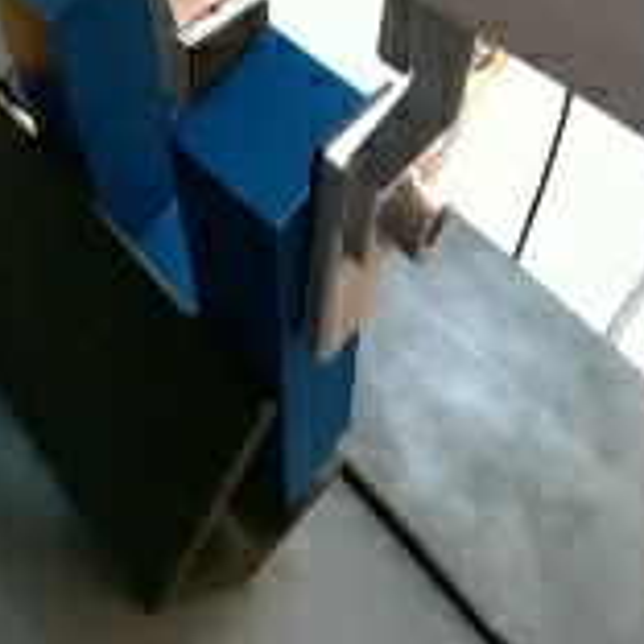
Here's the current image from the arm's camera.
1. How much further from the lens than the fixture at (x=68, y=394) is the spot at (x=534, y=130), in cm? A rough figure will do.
The spot at (x=534, y=130) is 45 cm farther back.
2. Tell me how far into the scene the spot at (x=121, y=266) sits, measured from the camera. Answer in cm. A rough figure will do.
It's about 16 cm away.
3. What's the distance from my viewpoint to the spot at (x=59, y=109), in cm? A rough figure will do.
16 cm or so.
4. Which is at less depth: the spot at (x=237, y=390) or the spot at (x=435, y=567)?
The spot at (x=237, y=390) is closer.
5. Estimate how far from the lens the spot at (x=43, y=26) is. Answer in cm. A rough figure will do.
The camera is 14 cm from the spot at (x=43, y=26).
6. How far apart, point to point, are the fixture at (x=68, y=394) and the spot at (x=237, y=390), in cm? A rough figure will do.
Around 5 cm.
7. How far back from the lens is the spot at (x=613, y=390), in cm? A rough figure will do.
Looks like 44 cm.
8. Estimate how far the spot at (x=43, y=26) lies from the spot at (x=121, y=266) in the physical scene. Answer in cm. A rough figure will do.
About 5 cm, straight-line.
